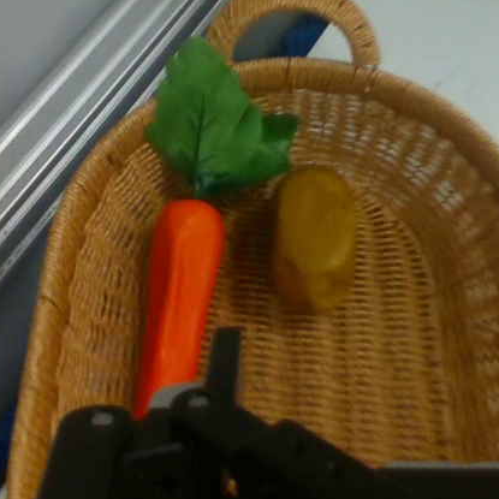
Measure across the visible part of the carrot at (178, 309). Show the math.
Actual size ≈ 3.4 cm
Edges: (148, 306), (208, 313)
Size in pixels = √((208 - 148)² + (313 - 306)²) = 60 px
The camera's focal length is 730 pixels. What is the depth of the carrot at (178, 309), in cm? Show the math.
Depth = focal length × actual size / size in pixels = 730 × 3.4 / 60 = 41.4 cm
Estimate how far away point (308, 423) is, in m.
0.406
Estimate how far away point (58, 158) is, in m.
0.614
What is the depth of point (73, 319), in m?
0.396
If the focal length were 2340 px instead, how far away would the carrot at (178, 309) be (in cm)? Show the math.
Depth = focal length × actual size / size in pixels = 2340 × 3.4 / 60 = 132.6 cm
